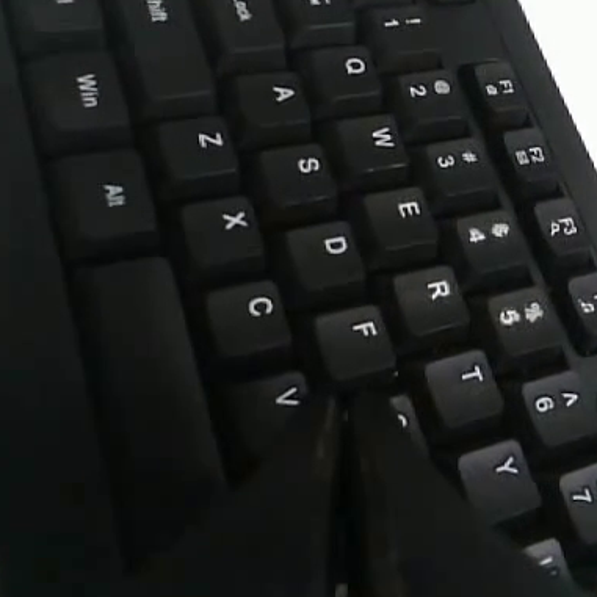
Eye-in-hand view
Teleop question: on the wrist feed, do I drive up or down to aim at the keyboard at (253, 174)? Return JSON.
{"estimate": "up"}
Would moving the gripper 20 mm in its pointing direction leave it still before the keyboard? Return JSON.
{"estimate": true}
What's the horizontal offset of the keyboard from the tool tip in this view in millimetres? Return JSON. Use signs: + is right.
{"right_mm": -18}
